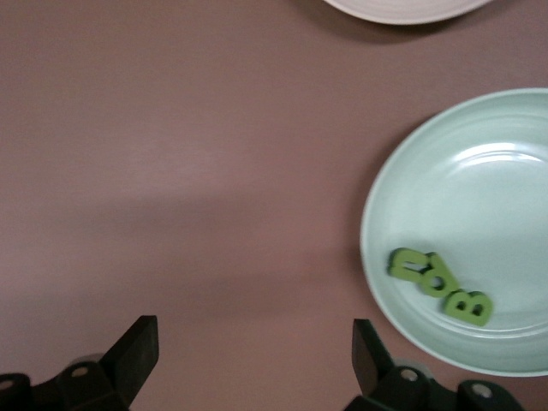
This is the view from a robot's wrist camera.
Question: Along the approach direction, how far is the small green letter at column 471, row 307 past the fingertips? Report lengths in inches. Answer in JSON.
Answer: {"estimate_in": 3.2}

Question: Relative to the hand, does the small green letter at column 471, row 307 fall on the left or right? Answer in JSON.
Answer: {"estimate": "right"}

